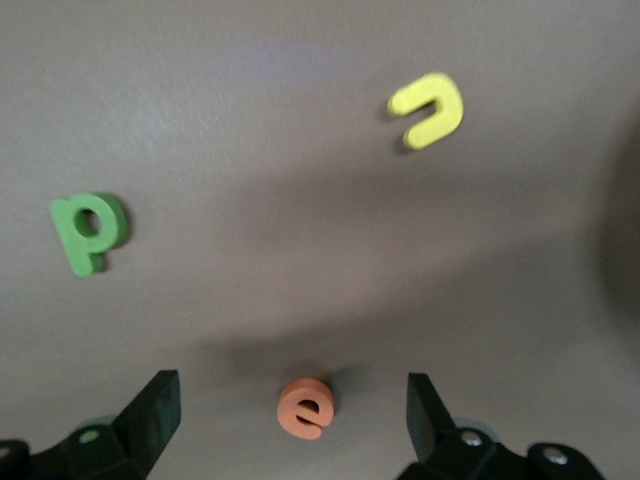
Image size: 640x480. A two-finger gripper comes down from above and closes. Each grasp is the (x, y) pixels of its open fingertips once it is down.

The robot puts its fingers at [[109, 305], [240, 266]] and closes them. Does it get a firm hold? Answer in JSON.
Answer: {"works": false, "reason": "misses"}

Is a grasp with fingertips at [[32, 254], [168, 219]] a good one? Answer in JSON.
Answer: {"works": true}

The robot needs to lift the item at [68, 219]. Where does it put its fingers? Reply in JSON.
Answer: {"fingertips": [[44, 243], [152, 219]]}

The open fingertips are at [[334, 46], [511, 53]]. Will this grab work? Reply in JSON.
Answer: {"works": false, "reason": "misses"}

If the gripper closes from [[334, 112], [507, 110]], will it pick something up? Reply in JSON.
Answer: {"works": true}

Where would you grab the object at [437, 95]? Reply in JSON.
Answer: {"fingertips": [[371, 140], [478, 83]]}

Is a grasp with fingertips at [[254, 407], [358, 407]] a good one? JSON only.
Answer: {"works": true}

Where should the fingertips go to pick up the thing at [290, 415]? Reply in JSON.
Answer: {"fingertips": [[255, 405], [356, 407]]}

